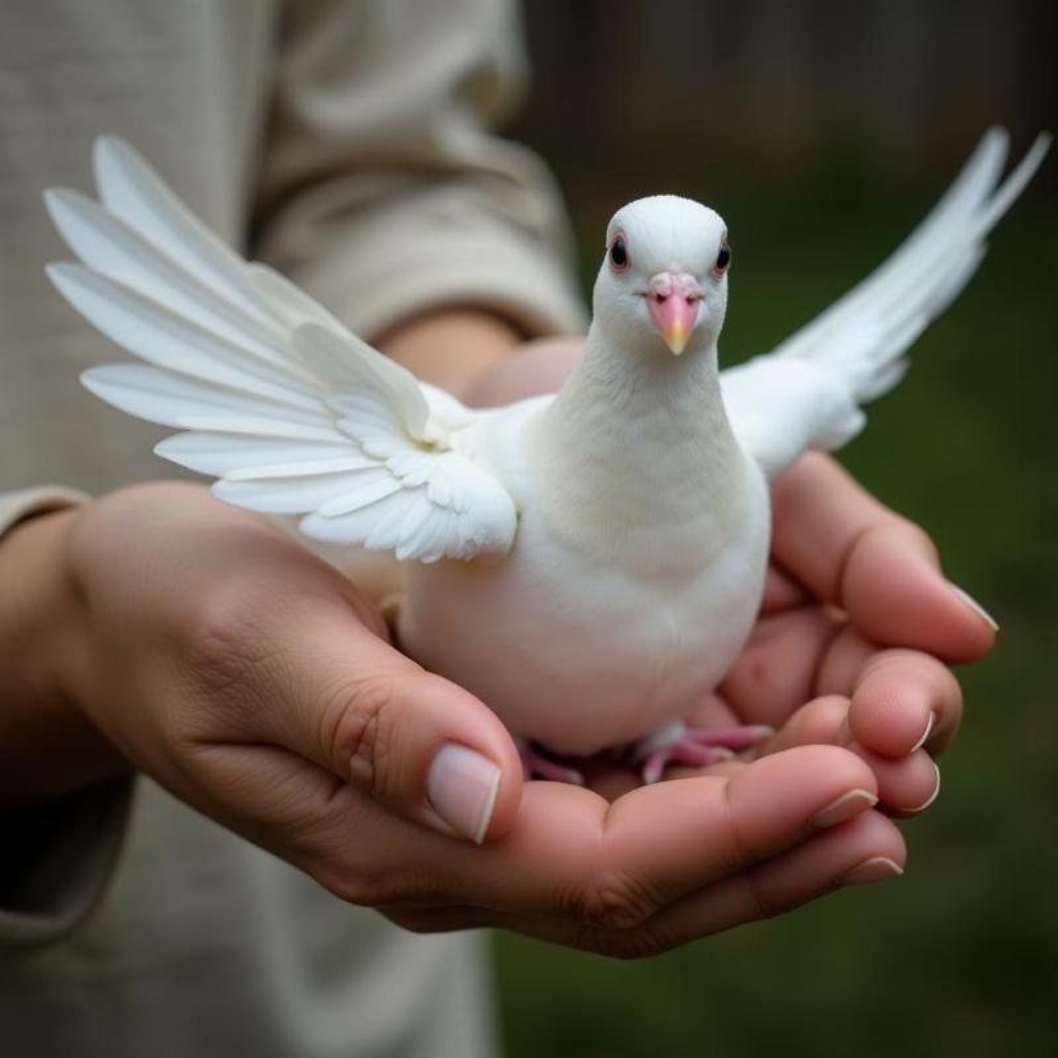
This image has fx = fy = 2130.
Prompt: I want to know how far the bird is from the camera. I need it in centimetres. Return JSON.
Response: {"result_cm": 42.4}

